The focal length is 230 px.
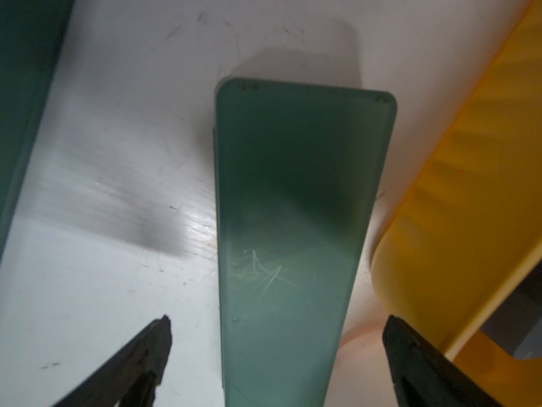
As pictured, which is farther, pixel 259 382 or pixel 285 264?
pixel 259 382

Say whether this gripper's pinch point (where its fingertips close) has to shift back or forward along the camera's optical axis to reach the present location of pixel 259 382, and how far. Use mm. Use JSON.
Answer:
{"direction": "forward", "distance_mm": 45}

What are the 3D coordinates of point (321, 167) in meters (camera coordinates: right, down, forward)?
(0.020, -0.013, 0.088)

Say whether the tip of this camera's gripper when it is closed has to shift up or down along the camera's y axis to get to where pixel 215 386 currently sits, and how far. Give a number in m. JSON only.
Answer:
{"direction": "down", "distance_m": 0.075}

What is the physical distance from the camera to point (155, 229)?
0.365ft

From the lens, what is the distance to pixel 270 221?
94 millimetres

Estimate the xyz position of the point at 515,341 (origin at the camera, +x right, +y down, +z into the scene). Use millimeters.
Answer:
(118, 63, 108)

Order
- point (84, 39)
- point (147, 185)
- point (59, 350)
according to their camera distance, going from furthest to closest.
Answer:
point (59, 350) > point (147, 185) > point (84, 39)

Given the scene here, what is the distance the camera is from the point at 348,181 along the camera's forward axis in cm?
9.2

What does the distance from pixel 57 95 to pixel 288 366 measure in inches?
6.44

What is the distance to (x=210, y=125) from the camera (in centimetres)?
9.7

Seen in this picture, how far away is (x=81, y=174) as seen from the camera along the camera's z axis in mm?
95

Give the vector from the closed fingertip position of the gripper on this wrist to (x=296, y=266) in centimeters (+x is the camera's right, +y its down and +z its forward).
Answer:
(0.9, -2.1, 1.0)

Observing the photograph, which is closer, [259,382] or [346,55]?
[346,55]

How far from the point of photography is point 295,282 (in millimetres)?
110

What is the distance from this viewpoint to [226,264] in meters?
0.101

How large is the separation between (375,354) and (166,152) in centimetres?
17.5

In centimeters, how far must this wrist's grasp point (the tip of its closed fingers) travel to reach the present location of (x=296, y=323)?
3.1

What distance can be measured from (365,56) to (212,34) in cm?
6.4

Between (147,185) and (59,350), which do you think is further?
(59,350)

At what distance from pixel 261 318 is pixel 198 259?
43mm

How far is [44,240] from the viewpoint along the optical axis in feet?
0.338

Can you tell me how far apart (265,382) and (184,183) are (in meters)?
0.122

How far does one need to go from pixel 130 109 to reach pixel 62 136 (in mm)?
27

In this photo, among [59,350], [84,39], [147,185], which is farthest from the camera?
[59,350]

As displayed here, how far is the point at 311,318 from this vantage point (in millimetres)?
123

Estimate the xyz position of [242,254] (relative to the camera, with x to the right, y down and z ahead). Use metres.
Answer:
(-0.012, 0.021, 0.100)
